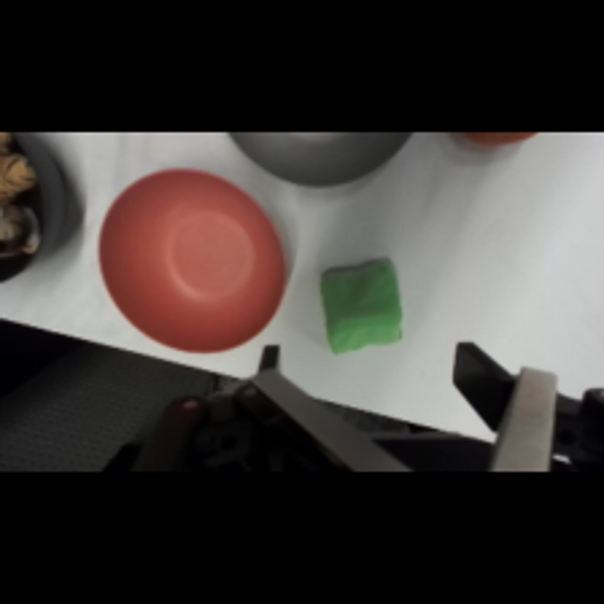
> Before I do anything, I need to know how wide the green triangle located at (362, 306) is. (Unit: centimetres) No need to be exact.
8 cm
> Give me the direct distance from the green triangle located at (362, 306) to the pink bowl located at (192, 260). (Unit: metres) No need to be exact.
0.19 m
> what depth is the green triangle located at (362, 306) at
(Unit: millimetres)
327 mm
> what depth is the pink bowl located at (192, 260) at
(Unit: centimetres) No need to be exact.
36 cm
